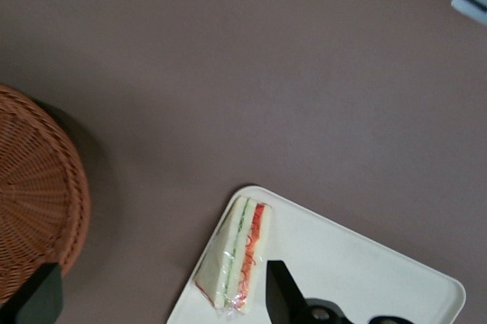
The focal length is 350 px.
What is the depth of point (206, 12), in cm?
43.9
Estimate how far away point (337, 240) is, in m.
0.489
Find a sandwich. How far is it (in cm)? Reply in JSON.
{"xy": [236, 258], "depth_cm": 43.1}
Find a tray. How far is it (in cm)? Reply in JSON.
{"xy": [360, 277], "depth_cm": 49.9}
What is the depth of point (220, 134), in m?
0.465
